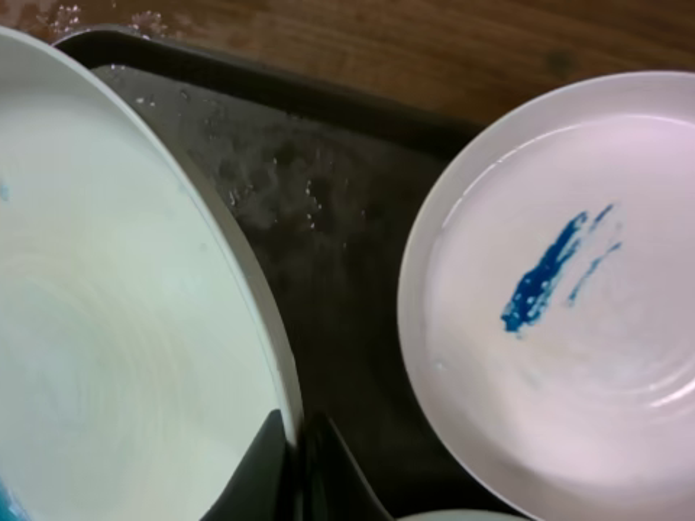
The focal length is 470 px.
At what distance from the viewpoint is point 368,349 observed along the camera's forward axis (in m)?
0.224

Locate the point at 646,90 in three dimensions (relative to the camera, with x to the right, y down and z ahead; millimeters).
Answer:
(117, -67, 196)

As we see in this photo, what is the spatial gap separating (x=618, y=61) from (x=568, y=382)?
0.157 meters

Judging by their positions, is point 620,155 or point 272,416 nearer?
point 272,416

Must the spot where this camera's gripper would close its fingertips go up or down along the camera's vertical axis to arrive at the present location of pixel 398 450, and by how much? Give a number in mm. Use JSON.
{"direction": "down", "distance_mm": 53}

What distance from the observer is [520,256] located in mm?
220

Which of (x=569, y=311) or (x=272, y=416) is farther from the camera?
(x=569, y=311)

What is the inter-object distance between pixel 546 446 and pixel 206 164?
0.684 feet

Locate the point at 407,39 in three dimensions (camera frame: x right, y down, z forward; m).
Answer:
(0.030, -0.114, 0.245)

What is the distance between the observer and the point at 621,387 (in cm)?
21.9

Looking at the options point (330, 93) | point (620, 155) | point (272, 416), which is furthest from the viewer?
point (330, 93)

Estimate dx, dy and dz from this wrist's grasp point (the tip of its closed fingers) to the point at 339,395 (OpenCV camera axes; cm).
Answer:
(0.6, 2.9, 12.8)

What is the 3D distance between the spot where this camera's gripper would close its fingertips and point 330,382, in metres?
0.130

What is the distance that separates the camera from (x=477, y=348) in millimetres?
221

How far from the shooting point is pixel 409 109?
0.230m

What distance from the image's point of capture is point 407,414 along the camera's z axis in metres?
0.220

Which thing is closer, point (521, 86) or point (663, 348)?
point (663, 348)

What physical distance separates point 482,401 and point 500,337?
0.030 metres

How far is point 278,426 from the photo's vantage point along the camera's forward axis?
82 mm

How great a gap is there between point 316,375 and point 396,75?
0.155 meters

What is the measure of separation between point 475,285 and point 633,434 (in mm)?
92

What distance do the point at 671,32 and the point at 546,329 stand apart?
158 mm

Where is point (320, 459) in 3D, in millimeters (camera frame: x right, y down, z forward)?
(-4, 30, 71)

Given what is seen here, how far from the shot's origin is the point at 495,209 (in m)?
0.217

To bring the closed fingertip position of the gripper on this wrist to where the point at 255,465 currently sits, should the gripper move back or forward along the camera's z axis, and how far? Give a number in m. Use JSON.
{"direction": "back", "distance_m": 0.027}

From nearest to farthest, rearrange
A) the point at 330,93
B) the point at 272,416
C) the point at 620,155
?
1. the point at 272,416
2. the point at 620,155
3. the point at 330,93

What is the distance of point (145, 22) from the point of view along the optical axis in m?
0.250
